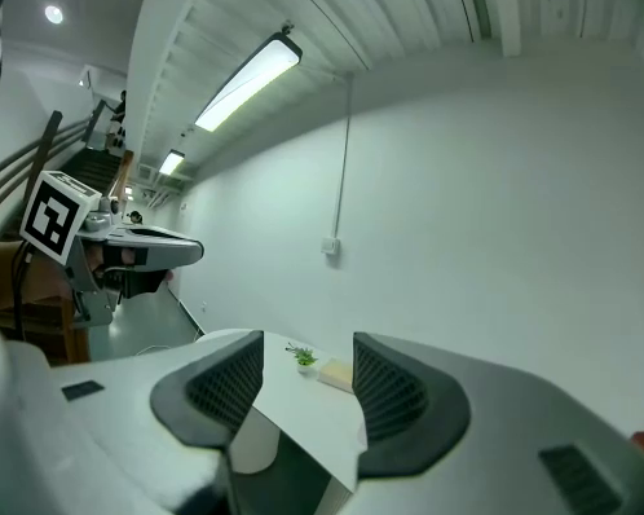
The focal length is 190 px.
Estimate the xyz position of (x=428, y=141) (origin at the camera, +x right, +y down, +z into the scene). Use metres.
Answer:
(0.513, -0.523, 0.768)

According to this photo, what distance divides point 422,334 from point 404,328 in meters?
0.079

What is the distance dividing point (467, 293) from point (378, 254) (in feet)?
1.333

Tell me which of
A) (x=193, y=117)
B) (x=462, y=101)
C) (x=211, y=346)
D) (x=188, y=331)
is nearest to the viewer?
(x=211, y=346)

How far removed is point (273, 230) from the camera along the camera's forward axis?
136.6 centimetres

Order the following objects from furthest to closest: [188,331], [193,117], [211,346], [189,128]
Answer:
1. [188,331]
2. [189,128]
3. [193,117]
4. [211,346]

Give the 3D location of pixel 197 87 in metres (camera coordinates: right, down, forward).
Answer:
(-1.079, -1.483, 1.123)

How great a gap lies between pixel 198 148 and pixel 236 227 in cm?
176.0

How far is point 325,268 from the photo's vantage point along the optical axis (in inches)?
42.20

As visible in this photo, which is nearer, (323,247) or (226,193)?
(323,247)

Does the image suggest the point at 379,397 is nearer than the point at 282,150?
Yes

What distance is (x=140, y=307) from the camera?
221.3 centimetres

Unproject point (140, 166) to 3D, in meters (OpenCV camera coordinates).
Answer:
(-3.321, -1.601, 2.446)

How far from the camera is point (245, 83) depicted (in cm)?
83.0

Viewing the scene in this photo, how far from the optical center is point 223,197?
1985 millimetres

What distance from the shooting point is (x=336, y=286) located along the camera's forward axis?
3.341 feet

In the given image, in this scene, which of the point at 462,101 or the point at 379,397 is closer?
the point at 379,397

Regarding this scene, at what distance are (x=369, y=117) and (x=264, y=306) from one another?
141.2 cm

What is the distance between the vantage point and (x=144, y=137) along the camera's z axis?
1734 mm

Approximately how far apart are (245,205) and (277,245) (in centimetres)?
65.2

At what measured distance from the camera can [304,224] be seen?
1193 mm

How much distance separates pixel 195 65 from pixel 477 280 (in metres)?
2.203

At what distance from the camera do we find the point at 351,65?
97.3 cm
